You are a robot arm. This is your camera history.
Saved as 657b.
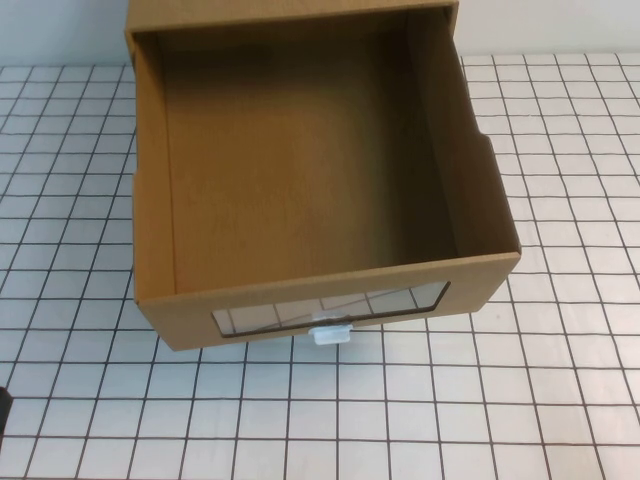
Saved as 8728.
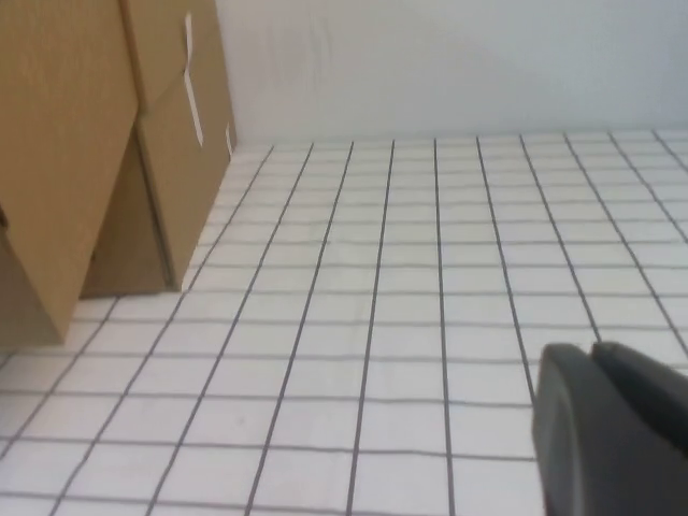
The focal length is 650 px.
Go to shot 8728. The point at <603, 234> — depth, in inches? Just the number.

21

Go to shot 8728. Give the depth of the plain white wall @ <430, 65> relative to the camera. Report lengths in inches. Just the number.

28

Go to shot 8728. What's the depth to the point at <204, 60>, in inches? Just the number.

24

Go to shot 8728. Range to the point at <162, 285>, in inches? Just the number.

19

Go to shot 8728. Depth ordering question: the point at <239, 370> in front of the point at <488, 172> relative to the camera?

yes

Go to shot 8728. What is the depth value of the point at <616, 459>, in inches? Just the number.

3

